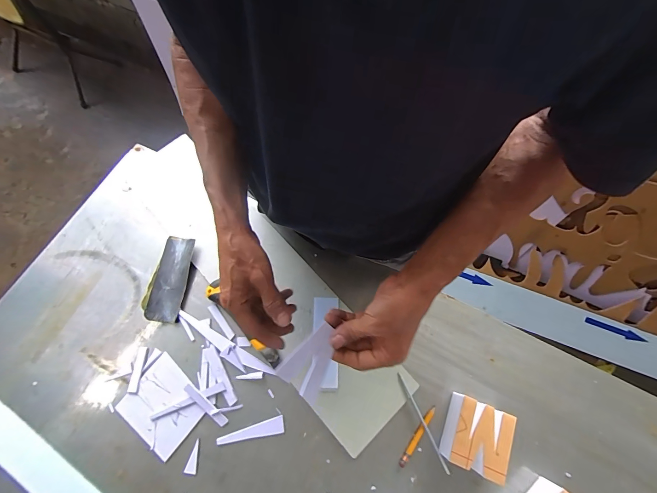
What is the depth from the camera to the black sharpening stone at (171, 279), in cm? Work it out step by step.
Edges: (181, 237), (156, 322)
Real span across the line of sight ≈ 14.4 cm
Span in pixels = √((181 - 156)² + (322 - 237)²) = 89 px
Focal length ≈ 310 px
Depth = focal length · real span / span in pixels = 310 · 14.4 / 89 = 50.2 cm
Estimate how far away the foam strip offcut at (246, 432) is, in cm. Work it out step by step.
Edges: (217, 445), (283, 420)
Real span across the line of sight ≈ 10.0 cm
Span in pixels = √((283 - 217)² + (445 - 420)²) = 71 px
Depth = focal length · real span / span in pixels = 310 · 10.0 / 71 = 43.7 cm
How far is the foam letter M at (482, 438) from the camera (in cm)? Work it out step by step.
Edges: (485, 403), (468, 470)
Real span across the line of sight ≈ 9.3 cm
Span in pixels = √((485 - 468)² + (470 - 403)²) = 69 px
Depth = focal length · real span / span in pixels = 310 · 9.3 / 69 = 41.8 cm
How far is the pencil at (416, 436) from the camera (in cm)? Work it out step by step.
Edges: (433, 406), (400, 467)
Real span across the line of sight ≈ 9.7 cm
Span in pixels = √((433 - 400)² + (467 - 406)²) = 69 px
Depth = focal length · real span / span in pixels = 310 · 9.7 / 69 = 43.6 cm
